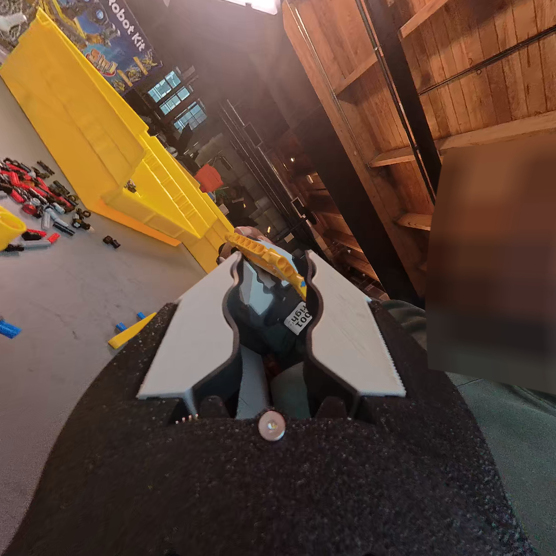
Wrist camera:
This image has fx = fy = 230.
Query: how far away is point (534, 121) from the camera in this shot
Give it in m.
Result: approximately 2.027 metres
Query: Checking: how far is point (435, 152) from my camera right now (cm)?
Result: approximately 271.4 centimetres
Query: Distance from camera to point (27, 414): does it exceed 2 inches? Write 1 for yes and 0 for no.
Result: 1
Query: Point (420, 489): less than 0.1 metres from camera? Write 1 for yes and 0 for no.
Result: 1
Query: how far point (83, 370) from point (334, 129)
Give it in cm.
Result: approximately 451.1 centimetres
